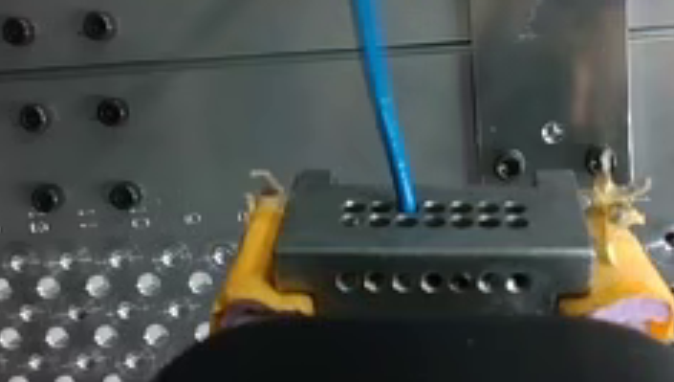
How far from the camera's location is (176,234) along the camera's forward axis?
32.6cm

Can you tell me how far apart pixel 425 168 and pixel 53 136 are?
0.14 metres

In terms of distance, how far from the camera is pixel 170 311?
33.4 cm

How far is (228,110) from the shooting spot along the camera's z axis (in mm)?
310

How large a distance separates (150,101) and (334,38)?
0.234 ft

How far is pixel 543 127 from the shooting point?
0.28m

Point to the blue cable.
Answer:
[362,10]

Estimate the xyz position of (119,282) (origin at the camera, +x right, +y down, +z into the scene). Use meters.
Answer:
(-0.082, 0.035, 0.336)

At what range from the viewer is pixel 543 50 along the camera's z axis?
0.28 metres

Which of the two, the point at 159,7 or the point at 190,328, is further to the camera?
the point at 190,328

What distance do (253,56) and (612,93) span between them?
4.86 inches

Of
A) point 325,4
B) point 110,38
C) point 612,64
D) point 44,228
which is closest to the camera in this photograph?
point 612,64

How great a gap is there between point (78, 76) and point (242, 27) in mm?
64

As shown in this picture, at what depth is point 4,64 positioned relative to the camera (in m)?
0.33

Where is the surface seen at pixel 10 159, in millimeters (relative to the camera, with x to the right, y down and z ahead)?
(-120, -12, 334)

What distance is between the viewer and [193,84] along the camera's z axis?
0.31 metres

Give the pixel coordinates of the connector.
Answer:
[402,191]

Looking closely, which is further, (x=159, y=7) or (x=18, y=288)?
(x=18, y=288)

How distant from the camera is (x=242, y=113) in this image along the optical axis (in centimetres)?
30.9
